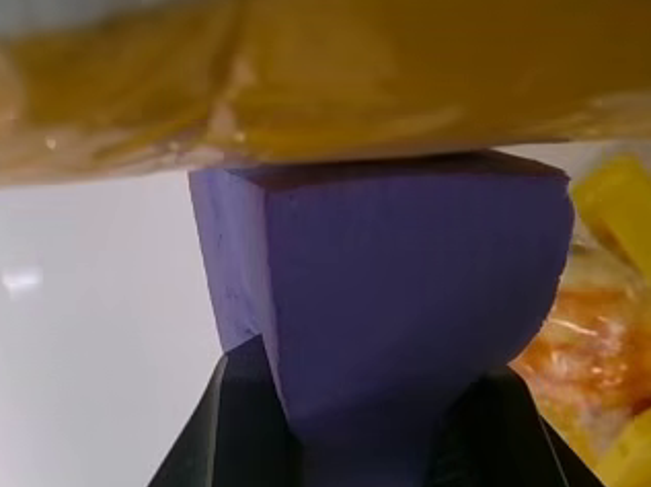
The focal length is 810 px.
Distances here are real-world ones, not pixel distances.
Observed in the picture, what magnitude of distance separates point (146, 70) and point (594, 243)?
367 millimetres

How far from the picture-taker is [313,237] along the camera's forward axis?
6.3cm

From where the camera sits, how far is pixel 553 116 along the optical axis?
0.206 ft

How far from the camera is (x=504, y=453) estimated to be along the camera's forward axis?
71mm

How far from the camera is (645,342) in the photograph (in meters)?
0.376

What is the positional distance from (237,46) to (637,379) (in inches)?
14.15

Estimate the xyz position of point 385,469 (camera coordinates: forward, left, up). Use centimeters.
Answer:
(8.0, -0.6, -2.2)

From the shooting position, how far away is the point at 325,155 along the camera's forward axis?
6.3 cm

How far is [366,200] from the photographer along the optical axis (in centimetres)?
6.3

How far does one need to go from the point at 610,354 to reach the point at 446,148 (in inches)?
13.74

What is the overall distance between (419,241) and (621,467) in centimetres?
36.6

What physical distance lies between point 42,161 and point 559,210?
42 mm

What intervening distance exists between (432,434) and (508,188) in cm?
2.7

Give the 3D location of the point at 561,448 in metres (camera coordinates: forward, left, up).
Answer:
(0.074, -0.021, -0.019)

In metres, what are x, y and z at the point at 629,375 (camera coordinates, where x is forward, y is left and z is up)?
(0.379, -0.139, -0.061)

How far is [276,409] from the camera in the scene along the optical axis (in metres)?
0.072

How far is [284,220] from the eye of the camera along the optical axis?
0.204 ft

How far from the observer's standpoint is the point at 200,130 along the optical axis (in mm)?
62
